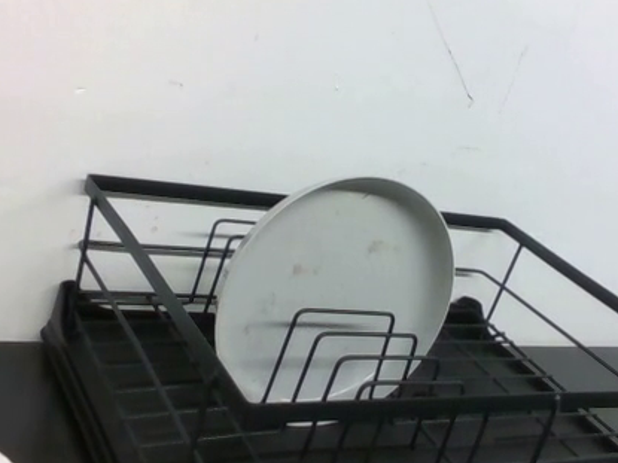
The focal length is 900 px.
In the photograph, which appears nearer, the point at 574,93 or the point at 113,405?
the point at 113,405

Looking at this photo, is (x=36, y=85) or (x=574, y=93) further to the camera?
(x=574, y=93)

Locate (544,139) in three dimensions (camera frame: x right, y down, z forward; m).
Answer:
(0.216, -0.085, 0.822)

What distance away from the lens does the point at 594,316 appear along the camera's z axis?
95.0 centimetres

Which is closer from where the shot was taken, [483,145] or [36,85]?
[36,85]

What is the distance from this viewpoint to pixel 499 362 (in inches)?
33.94

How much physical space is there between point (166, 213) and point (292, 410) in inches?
12.25

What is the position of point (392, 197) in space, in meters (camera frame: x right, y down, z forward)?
(0.059, -0.024, 0.630)

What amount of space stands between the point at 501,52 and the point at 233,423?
1.260 ft

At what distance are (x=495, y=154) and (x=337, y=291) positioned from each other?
0.25 meters

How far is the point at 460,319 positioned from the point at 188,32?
397mm

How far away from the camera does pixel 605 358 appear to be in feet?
3.14

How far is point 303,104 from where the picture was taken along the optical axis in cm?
71.1

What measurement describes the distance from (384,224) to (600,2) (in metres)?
0.31

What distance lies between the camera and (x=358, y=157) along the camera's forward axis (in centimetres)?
75.1

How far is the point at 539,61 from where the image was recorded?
78.3cm

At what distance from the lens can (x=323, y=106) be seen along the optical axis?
0.72 meters

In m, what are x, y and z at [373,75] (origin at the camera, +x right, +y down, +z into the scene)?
(0.051, -0.125, 0.724)

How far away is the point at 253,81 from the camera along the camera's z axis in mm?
686

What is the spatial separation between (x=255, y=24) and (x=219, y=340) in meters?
0.24

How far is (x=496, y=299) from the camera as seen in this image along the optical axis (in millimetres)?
878
